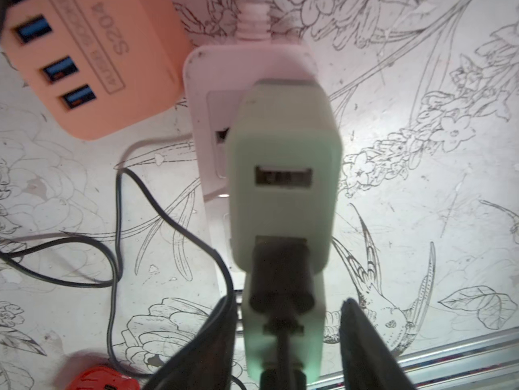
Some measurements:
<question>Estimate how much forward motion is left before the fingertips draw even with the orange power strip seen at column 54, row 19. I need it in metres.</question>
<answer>0.032 metres</answer>
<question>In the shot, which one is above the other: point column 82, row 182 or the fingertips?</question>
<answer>point column 82, row 182</answer>
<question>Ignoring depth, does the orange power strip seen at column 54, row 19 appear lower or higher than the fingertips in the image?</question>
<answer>higher</answer>
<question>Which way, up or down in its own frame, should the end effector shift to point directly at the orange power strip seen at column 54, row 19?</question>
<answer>up</answer>
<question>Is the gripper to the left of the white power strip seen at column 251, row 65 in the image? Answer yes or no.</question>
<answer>no</answer>
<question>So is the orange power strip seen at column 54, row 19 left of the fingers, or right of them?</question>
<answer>left</answer>
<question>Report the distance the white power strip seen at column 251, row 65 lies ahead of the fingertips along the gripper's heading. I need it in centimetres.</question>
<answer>3.4 centimetres</answer>
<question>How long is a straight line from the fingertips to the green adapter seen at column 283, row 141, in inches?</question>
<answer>2.6 inches</answer>
